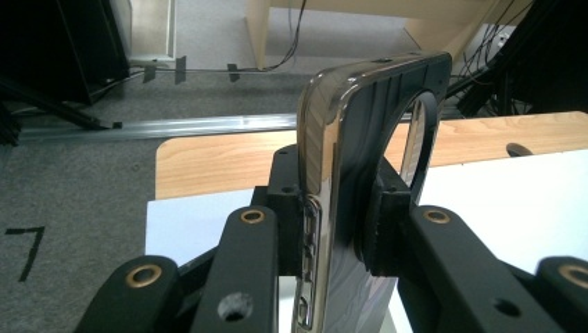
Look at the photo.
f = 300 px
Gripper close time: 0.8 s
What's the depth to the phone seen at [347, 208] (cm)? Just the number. 7.9
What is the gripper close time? The gripper close time is 0.8 s.
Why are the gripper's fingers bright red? They're black, not red.
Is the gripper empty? No, it's holding something.
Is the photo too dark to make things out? It's lit well enough to see clearly.
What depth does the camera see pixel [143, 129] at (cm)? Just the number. 122.6
